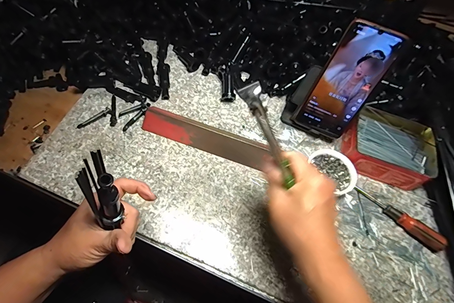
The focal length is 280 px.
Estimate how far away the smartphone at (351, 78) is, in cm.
41.6
